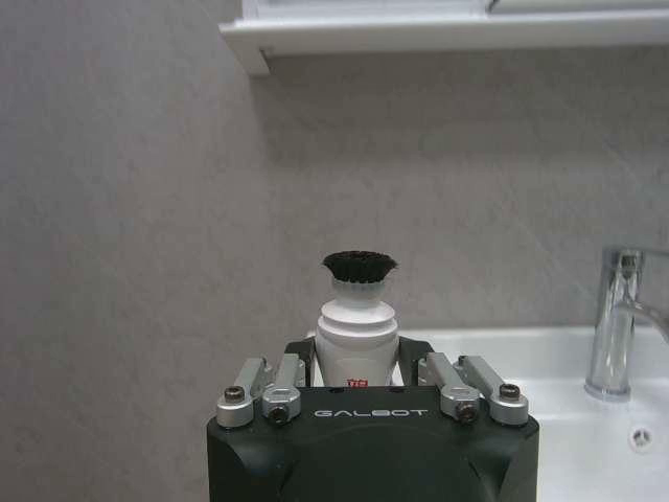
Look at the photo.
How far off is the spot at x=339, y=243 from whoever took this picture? 0.588 metres, roughly.
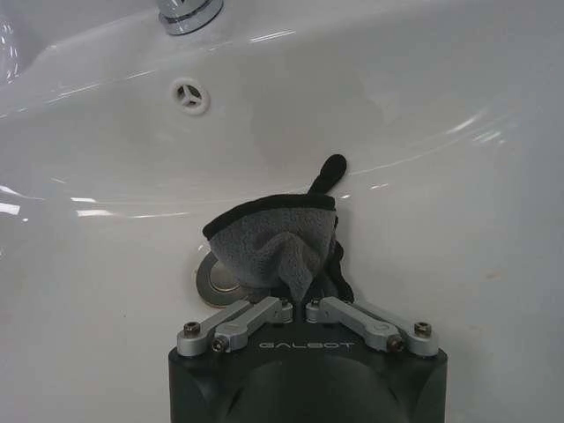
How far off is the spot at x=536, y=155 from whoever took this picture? 0.198 metres, roughly.
